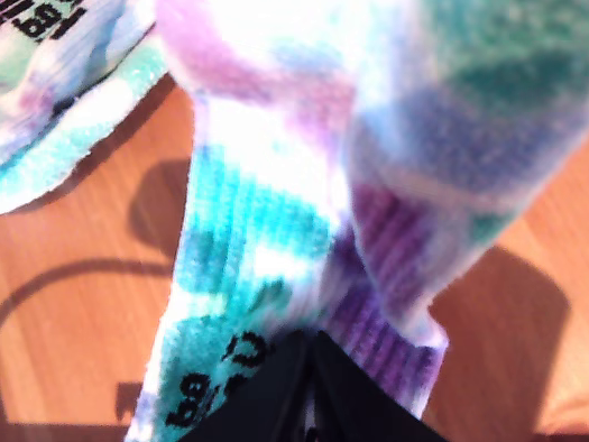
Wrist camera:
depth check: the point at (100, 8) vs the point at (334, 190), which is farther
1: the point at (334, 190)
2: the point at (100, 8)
2
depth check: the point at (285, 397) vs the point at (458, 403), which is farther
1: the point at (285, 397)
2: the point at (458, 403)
2
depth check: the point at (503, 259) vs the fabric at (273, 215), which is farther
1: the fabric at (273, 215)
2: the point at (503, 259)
2
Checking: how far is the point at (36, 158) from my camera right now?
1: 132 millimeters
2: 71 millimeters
1
